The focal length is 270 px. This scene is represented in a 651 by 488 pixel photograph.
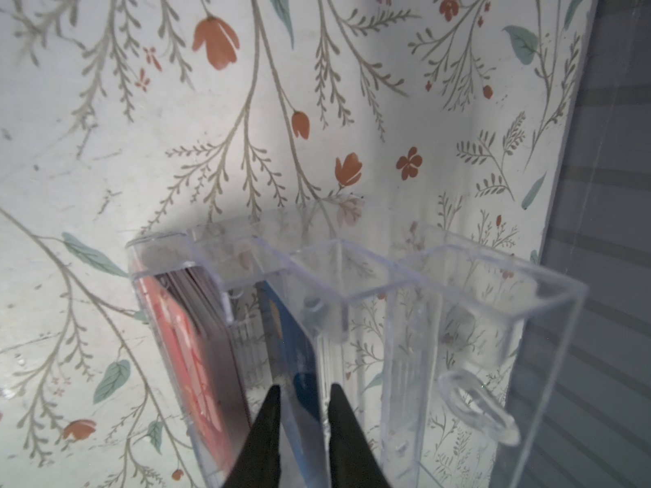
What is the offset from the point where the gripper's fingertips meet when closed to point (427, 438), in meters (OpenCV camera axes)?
(0.110, 0.131, 0.189)

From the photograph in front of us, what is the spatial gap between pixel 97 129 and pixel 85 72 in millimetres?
16

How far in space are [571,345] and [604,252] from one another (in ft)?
0.346

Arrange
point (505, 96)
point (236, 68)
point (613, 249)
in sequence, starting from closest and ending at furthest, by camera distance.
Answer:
point (236, 68) < point (505, 96) < point (613, 249)

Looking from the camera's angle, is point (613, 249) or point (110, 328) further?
point (613, 249)

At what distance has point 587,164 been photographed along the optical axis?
0.253 m

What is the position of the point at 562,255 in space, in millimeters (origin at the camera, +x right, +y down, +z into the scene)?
(232, 10, 292)

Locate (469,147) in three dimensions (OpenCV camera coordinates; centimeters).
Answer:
(8.9, -5.6, 17.9)

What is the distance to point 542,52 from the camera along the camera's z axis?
0.595 ft

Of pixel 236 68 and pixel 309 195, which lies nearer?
pixel 236 68

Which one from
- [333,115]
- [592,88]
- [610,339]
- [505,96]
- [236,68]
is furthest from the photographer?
[610,339]

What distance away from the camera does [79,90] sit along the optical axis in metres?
0.084

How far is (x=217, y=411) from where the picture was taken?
3.18 inches

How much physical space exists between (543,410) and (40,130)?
1.680 feet

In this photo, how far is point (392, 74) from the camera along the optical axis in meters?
0.137

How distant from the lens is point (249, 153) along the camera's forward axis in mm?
116

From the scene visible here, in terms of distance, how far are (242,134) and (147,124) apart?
3.5 cm

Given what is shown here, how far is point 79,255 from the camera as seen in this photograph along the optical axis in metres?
0.097

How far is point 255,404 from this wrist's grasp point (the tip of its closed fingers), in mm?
78

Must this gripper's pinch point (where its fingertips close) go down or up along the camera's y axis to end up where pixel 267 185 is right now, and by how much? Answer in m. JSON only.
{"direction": "up", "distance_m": 0.076}

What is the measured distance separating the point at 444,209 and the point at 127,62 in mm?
179

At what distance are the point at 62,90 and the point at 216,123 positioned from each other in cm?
4.8

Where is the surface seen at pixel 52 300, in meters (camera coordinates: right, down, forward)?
(-0.106, 0.021, 0.098)

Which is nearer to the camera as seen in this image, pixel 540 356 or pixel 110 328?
pixel 110 328

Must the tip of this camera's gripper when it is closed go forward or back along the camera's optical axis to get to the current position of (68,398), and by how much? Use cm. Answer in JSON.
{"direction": "forward", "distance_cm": 1.7}

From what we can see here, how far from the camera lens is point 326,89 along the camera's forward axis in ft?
0.407

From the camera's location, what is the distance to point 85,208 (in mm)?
94
